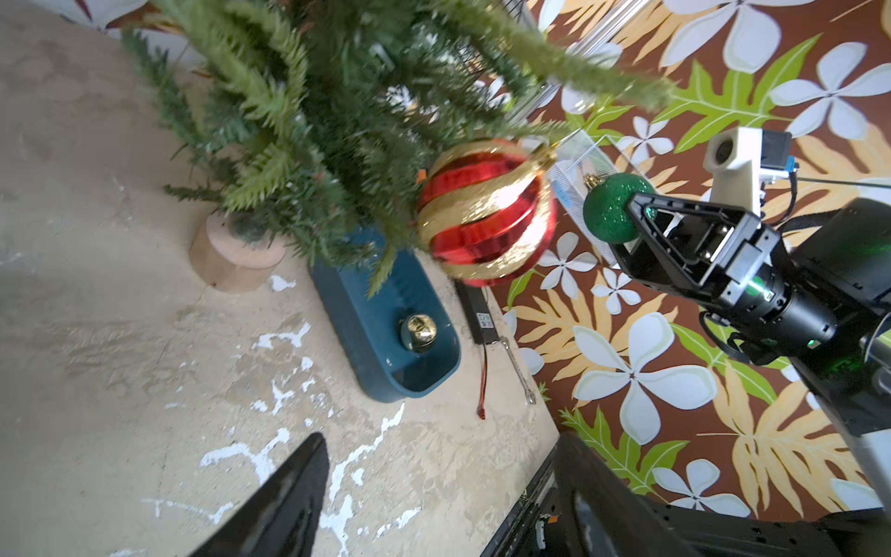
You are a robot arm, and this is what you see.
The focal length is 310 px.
If the picture stays fixed, which way must the frame move to put the green glitter ball in the centre, right or left?
right
A crop window starts centred on the image; to bring it closer to the green glitter ball, should it slide right or left?
right
